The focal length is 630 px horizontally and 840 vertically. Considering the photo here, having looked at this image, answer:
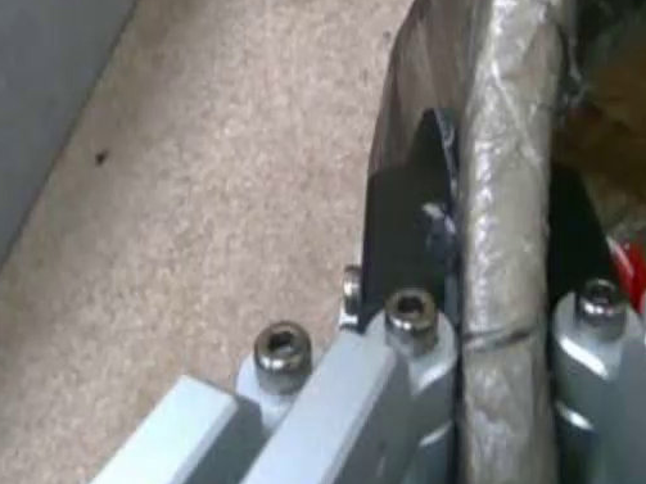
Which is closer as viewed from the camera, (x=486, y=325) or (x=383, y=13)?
(x=486, y=325)

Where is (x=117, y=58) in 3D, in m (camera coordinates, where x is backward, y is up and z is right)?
(-0.530, 0.117, -0.173)

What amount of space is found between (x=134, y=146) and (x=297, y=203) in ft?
0.457

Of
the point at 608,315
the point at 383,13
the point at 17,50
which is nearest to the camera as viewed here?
the point at 608,315

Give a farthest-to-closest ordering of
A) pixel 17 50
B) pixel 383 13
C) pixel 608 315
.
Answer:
pixel 383 13
pixel 17 50
pixel 608 315

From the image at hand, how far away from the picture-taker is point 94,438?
397 millimetres

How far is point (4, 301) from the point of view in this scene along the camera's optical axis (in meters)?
0.452

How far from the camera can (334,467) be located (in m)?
0.072

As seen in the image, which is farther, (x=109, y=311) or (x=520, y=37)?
(x=109, y=311)

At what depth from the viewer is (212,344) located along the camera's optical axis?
16.23 inches

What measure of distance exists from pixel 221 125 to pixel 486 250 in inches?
16.01

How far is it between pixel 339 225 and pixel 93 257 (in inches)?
6.90

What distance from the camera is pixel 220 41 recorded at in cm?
51.9

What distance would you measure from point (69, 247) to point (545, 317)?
1.386 feet

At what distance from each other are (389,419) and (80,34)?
18.38 inches

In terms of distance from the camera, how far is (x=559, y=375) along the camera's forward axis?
9.6 centimetres

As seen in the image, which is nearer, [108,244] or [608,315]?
[608,315]

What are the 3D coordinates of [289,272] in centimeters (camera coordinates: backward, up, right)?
(-42.5, -1.5, -2.2)

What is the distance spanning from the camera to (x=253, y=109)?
19.04 inches

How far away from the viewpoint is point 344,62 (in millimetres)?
487

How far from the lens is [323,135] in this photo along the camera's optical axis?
1.522ft

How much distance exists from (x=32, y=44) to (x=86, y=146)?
7.7cm

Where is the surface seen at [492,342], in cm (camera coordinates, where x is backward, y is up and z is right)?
(-9.4, -1.1, 2.6)
